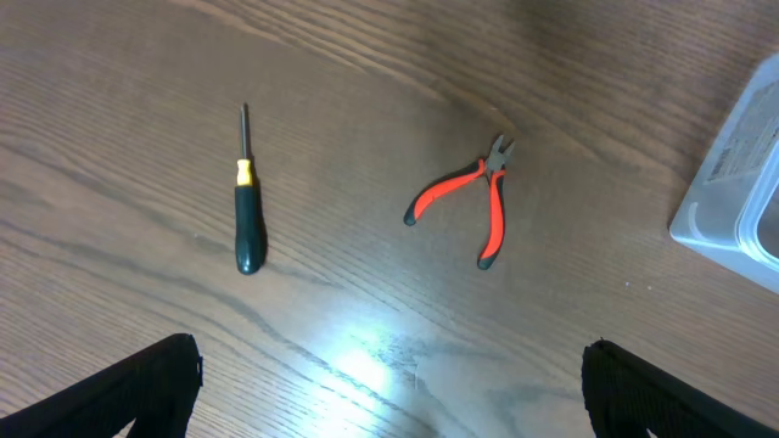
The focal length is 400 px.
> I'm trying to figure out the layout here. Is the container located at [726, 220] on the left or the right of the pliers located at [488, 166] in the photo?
right
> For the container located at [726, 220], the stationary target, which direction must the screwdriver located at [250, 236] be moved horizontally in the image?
right
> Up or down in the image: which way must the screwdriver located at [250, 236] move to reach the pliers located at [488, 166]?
up
